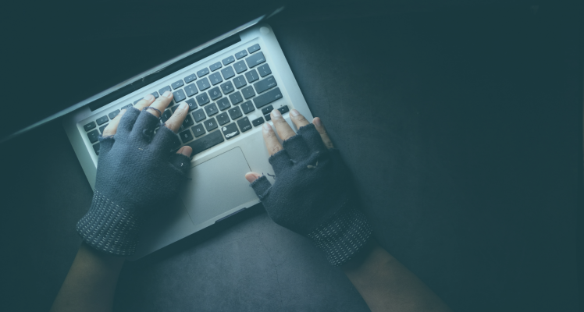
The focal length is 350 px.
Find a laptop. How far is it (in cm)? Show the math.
Position in the image: (208, 128)
Edge pixels: (130, 259), (280, 8)
Size in the image = √((280 − 130)² + (259 − 8)²) = 292 px
Real size ≈ 40.8 cm
Distance = focal length × real size ÷ size in the image = 350 × 40.8 ÷ 292 = 48.9 cm
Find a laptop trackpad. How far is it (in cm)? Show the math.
Position in the image: (217, 186)
Edge pixels: (189, 214), (245, 160)
Size in the image = √((245 − 189)² + (214 − 160)²) = 78 px
Real size ≈ 11.1 cm
Distance = focal length × real size ÷ size in the image = 350 × 11.1 ÷ 78 = 49.8 cm
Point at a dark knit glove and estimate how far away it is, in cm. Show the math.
Position in the image: (131, 182)
Edge pixels: (101, 249), (158, 118)
Size in the image = √((158 − 101)² + (249 − 118)²) = 143 px
Real size ≈ 19.6 cm
Distance = focal length × real size ÷ size in the image = 350 × 19.6 ÷ 143 = 48.0 cm
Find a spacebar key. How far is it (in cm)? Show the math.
Position in the image: (206, 142)
Edge pixels: (192, 148), (222, 135)
Size in the image = √((222 − 192)² + (148 − 135)²) = 33 px
Real size ≈ 4.6 cm
Distance = focal length × real size ÷ size in the image = 350 × 4.6 ÷ 33 = 48.8 cm
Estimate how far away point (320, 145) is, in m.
0.49
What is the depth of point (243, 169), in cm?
49.0
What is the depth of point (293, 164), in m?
0.49
